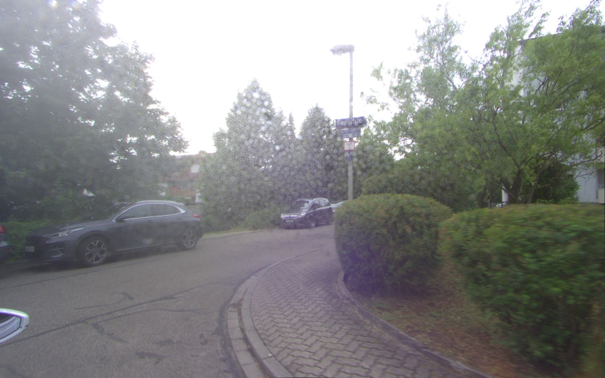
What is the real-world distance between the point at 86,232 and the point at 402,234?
679 cm

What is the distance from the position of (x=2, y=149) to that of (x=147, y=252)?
510cm

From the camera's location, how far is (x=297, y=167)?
21.4 m

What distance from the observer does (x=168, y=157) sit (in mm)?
13273

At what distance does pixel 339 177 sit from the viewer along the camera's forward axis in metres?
28.8

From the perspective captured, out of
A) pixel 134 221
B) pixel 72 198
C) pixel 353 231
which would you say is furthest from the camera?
pixel 72 198

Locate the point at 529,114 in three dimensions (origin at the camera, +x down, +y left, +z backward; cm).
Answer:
(-161, -471, -642)

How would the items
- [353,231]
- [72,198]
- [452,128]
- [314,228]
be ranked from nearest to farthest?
[353,231] < [452,128] < [72,198] < [314,228]

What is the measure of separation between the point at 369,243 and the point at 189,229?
6.73 metres

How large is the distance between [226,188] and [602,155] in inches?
713

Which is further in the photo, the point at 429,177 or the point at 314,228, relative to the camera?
the point at 314,228

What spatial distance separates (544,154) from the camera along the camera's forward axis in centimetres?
630

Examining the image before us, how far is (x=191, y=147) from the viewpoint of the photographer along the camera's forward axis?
1519cm

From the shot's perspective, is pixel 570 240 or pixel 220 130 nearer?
pixel 570 240

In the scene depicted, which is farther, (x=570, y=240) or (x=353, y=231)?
(x=353, y=231)

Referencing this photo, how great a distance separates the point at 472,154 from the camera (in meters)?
7.24

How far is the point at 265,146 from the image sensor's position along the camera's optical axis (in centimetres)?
2125

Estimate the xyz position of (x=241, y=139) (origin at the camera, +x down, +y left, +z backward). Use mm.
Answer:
(-3555, 4089, -20730)

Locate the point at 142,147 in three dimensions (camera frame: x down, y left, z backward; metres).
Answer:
(-1.67, 5.94, -11.43)

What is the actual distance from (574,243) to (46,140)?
13.5m

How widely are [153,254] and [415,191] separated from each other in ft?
23.0

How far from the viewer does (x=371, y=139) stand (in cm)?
861

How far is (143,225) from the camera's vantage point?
8.14 metres
